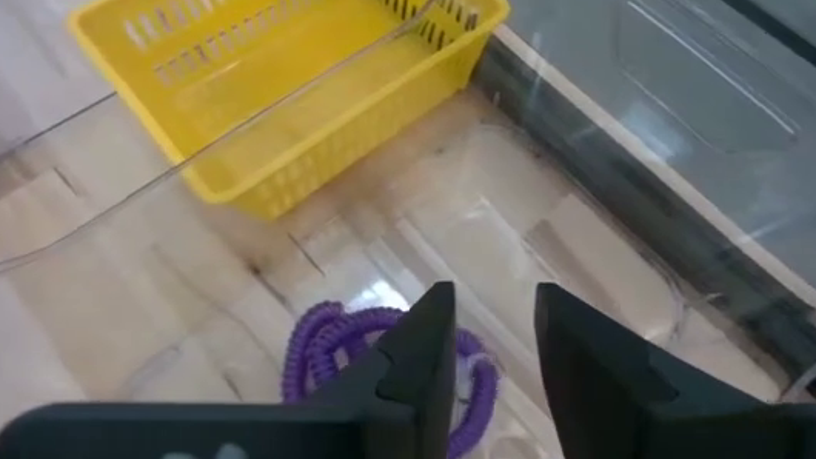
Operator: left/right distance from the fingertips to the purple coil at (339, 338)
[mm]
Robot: 56 left
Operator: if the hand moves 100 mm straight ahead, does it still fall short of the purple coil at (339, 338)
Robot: no
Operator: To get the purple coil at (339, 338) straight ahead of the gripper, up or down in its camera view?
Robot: down
